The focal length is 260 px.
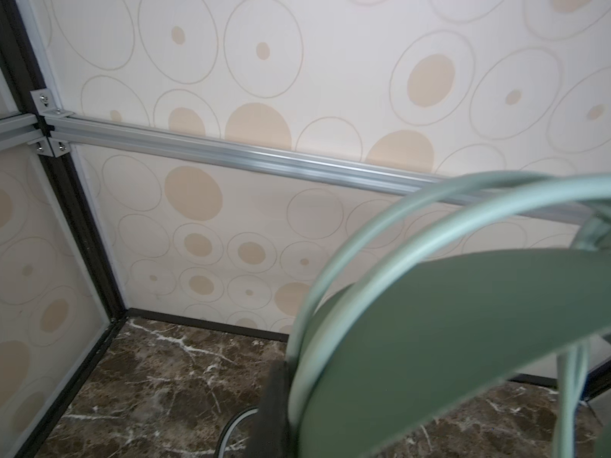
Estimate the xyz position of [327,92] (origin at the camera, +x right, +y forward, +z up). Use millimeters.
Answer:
(29, 360, 178)

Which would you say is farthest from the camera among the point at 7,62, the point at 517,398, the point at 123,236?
the point at 517,398

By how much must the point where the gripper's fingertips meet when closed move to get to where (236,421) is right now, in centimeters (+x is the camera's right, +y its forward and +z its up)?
(-11.4, 34.2, -26.0)

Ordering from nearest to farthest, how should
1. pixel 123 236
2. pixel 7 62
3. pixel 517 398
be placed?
pixel 7 62 < pixel 123 236 < pixel 517 398

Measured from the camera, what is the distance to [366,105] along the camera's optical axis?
14.43 inches

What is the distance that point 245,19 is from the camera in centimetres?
31.6

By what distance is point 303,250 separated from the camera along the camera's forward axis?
0.522 meters

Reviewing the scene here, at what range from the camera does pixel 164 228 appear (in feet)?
1.644

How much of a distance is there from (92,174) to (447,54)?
1.910 feet

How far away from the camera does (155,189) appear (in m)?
0.455

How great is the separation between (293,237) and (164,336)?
37.4 centimetres

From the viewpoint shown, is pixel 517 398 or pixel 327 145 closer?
pixel 327 145

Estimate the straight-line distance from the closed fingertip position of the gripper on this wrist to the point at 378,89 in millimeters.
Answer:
363

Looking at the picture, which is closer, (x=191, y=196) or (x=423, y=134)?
(x=423, y=134)

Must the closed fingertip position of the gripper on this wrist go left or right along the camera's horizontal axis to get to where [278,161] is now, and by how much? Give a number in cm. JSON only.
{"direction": "left", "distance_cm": 3.6}

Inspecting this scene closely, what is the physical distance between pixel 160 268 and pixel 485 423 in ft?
2.522

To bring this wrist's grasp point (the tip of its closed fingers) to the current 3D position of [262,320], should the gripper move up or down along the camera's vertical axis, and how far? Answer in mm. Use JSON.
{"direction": "down", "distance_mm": 166}

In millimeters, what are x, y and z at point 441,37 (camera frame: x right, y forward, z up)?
(165, 322, 219)

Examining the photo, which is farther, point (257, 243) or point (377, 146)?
point (257, 243)

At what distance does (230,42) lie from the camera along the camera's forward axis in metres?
0.330

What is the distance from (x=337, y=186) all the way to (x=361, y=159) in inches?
2.27

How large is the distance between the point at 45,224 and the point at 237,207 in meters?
0.328

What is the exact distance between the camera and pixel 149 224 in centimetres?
49.7

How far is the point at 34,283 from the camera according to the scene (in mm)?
415

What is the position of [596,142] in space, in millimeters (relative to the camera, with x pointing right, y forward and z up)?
(411, 383, 115)

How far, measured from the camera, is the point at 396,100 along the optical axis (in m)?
0.363

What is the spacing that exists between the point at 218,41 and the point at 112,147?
247 mm
